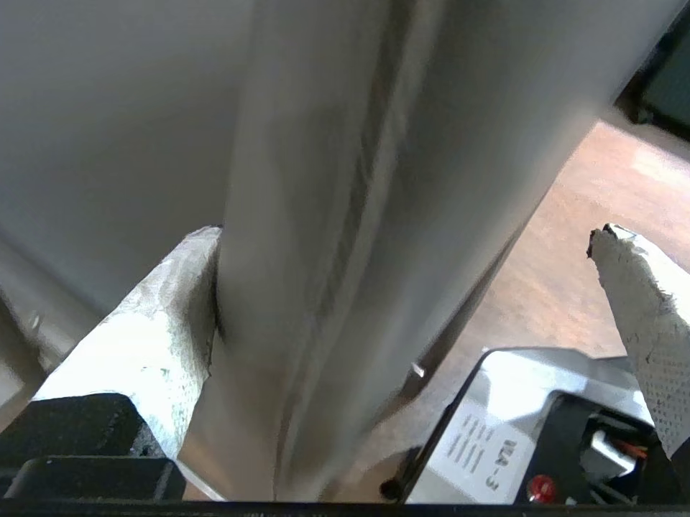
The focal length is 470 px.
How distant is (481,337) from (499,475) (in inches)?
17.19

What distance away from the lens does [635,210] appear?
1.265 m

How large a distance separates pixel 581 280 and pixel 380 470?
26.22 inches

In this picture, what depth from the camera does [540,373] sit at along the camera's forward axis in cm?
60.1

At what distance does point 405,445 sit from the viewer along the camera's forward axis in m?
0.762

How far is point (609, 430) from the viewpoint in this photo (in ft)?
2.032

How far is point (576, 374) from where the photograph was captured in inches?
23.78

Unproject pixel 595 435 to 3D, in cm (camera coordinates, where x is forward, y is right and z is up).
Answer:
(61.3, 34.5, -24.4)

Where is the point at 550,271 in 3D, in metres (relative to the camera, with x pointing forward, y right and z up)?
(1.065, 0.487, -0.031)

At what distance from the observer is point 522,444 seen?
539mm

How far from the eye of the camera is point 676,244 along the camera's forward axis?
1207mm

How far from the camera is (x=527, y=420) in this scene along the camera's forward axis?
56.0cm

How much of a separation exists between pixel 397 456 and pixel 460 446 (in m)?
0.250

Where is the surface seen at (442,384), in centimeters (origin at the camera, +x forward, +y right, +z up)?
(84.0, 18.0, -23.1)

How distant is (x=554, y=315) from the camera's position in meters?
0.986
